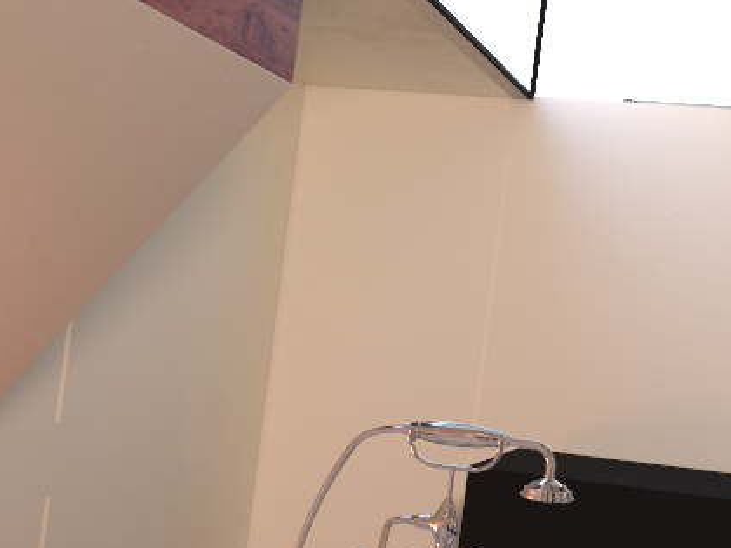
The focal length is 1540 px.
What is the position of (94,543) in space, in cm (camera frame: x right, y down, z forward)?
(-73, 73, 416)

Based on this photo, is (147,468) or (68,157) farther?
(147,468)

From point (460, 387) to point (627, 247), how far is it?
73 centimetres

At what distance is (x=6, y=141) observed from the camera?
220 centimetres

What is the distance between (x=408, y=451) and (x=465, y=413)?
24cm

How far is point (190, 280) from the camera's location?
15.0ft

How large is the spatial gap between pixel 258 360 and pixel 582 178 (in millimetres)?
1254

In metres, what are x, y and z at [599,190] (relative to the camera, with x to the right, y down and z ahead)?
(0.78, -0.28, 5.11)

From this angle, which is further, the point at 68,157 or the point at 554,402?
the point at 554,402

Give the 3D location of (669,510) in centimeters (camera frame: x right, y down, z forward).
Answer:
(78, 60, 390)

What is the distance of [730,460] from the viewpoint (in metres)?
4.95

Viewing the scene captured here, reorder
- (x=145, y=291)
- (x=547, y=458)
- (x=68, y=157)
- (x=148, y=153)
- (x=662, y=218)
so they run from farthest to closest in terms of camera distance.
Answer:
(x=662, y=218) → (x=145, y=291) → (x=148, y=153) → (x=68, y=157) → (x=547, y=458)

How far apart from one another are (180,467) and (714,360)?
1.75 metres

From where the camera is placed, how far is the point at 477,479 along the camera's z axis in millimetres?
4035

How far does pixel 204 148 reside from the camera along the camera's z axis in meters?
2.76

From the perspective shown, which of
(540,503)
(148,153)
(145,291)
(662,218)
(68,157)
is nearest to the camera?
(68,157)

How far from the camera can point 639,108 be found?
200 inches

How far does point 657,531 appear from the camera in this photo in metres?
3.91

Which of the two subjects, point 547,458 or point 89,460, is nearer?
point 547,458

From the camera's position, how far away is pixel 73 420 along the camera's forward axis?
394 cm

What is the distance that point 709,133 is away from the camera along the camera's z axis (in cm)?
502

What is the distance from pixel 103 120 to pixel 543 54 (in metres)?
3.05

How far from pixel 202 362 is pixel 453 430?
2758 mm
